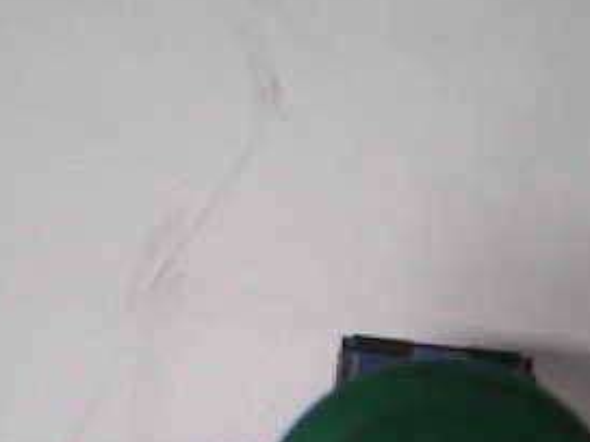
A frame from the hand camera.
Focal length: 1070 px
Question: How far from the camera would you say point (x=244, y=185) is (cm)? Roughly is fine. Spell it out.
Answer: twenty-two centimetres

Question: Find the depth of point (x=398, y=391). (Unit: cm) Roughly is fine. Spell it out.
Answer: ten centimetres

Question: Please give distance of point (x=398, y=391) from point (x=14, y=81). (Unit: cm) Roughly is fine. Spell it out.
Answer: fifteen centimetres

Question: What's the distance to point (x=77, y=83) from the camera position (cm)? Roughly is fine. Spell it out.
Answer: twenty-three centimetres

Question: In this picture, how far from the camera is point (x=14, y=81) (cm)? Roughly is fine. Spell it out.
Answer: twenty-three centimetres

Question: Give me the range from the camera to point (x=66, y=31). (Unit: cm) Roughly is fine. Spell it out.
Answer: twenty-three centimetres

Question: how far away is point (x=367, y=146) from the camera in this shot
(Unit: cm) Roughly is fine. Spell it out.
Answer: twenty-one centimetres

